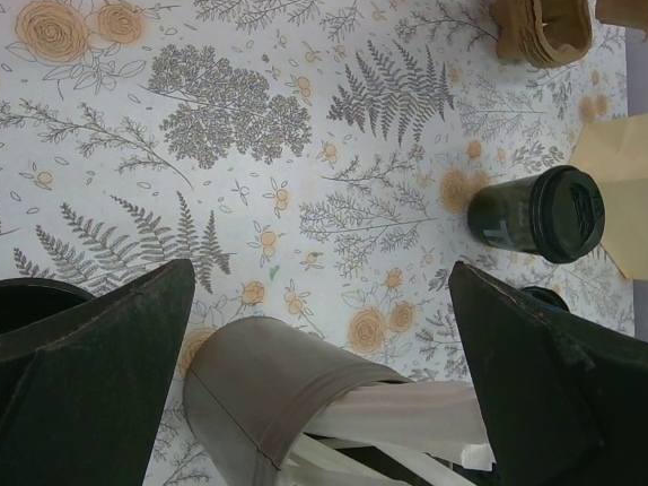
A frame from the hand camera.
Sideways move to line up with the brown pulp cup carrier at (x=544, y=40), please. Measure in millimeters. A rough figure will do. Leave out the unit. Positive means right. +215
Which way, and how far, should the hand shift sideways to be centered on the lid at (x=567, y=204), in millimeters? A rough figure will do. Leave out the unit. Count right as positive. +212
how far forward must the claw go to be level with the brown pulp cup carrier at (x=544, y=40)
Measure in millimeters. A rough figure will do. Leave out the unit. 333
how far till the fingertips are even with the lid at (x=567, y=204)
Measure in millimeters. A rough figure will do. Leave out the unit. 177
